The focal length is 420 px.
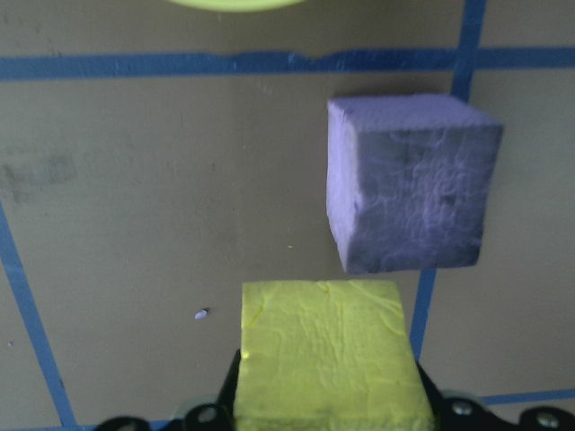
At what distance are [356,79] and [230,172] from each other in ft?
0.254

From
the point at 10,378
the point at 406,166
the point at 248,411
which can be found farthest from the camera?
the point at 10,378

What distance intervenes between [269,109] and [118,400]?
22.3 centimetres

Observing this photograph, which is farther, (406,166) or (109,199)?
(109,199)

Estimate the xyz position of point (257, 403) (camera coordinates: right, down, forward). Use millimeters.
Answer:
(-9, 52, 115)

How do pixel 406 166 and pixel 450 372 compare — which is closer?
pixel 406 166

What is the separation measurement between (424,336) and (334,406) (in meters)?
0.182

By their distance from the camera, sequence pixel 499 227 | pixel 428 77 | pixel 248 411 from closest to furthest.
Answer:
pixel 248 411 < pixel 428 77 < pixel 499 227

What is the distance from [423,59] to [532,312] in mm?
186

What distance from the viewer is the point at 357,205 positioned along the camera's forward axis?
16.2 cm

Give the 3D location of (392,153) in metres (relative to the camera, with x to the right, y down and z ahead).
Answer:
(0.037, -0.022, 0.152)

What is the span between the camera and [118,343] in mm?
260

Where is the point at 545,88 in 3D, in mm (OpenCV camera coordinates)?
(127, -63, 207)

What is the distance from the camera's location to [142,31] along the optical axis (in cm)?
18.2

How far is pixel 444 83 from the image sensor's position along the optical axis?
0.662ft

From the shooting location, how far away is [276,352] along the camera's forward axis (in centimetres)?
13.1

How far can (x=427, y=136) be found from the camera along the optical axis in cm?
15.2

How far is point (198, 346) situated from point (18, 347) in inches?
4.33

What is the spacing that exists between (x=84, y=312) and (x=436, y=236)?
0.672ft

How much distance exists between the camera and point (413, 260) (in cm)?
17.6

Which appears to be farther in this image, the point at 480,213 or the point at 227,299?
the point at 227,299

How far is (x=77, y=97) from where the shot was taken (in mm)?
192

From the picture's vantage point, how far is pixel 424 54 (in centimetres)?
19.5
